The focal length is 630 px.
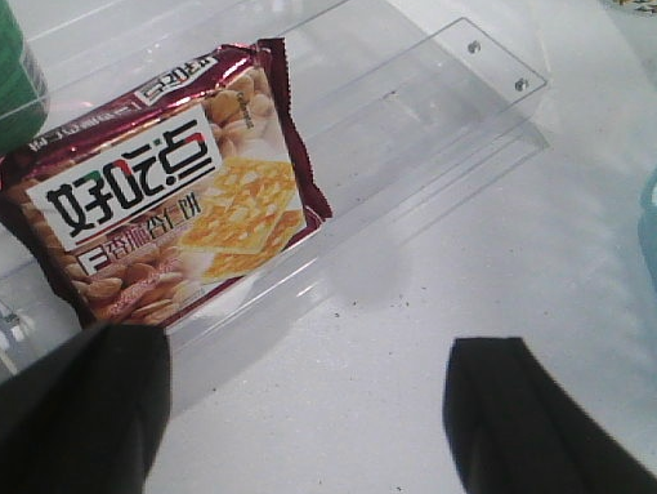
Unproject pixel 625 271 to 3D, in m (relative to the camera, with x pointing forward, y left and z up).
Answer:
(0.378, -0.175, -0.014)

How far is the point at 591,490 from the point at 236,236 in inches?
10.39

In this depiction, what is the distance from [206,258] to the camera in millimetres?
320

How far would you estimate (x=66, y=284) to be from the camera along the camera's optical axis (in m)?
0.285

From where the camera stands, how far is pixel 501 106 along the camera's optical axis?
0.441 m

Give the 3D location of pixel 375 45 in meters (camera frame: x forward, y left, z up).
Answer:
(0.470, -0.035, 0.151)

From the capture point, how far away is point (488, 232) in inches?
15.33

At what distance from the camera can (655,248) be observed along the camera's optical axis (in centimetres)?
37.1

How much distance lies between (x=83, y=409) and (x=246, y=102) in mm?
218

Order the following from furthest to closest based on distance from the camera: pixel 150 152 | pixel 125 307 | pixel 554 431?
pixel 125 307 → pixel 150 152 → pixel 554 431

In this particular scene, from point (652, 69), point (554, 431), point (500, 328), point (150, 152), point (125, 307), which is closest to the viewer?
point (554, 431)

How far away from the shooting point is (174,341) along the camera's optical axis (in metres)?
0.348

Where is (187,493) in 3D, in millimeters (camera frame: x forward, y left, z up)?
(312, 69, -120)

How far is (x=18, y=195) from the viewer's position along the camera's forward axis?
0.249 metres

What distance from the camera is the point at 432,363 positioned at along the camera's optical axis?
13.63 inches

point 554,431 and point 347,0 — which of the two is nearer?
point 554,431

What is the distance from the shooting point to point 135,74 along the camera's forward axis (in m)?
0.448

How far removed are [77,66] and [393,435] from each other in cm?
33.6

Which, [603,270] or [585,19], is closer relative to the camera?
[603,270]

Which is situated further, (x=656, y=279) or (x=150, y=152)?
(x=656, y=279)

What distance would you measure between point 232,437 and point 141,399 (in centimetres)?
24.3

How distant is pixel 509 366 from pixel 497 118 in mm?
360
